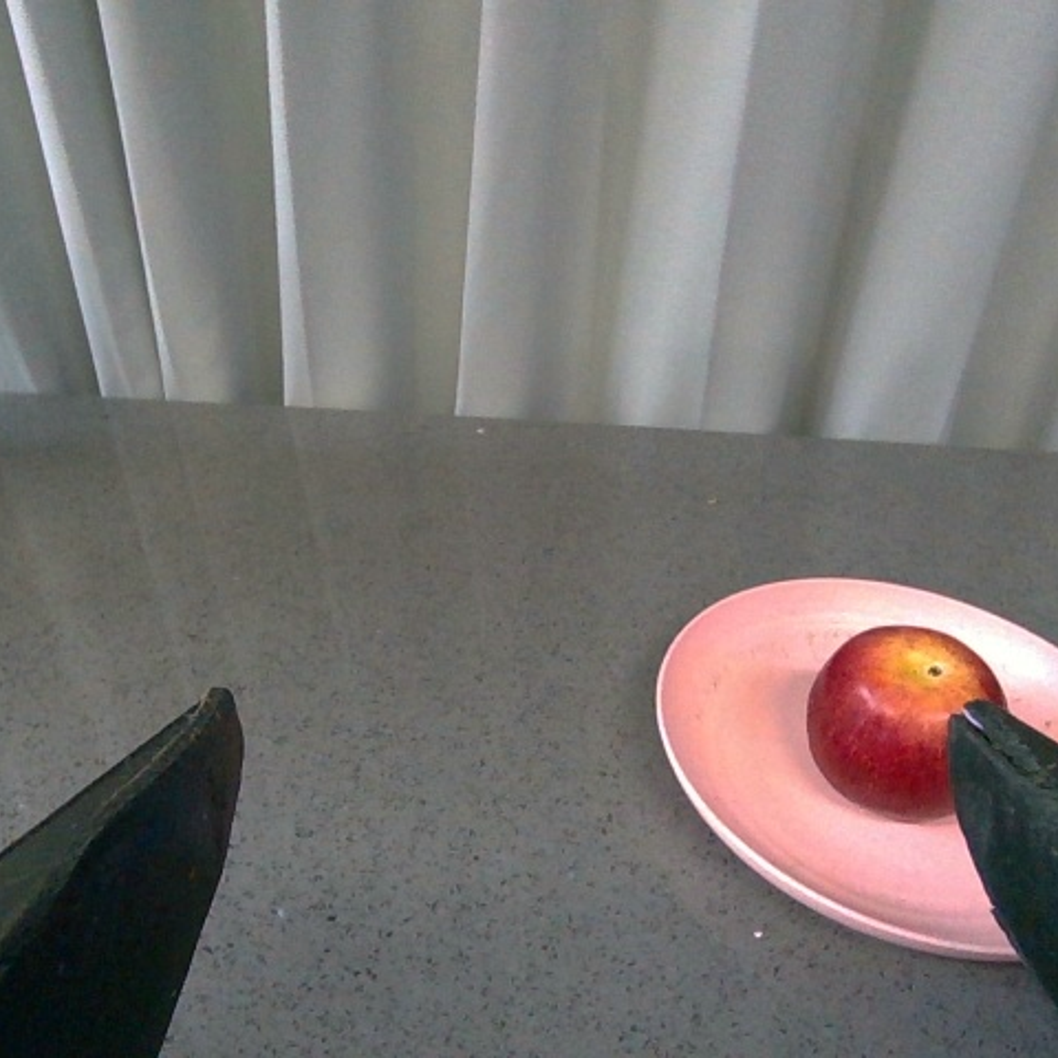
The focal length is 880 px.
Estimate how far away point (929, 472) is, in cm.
67.0
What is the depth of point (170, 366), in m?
0.765
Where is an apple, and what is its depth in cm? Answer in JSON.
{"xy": [887, 693], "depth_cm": 35.6}
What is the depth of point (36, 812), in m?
0.390
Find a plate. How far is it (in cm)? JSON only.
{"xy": [739, 649], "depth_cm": 47.1}
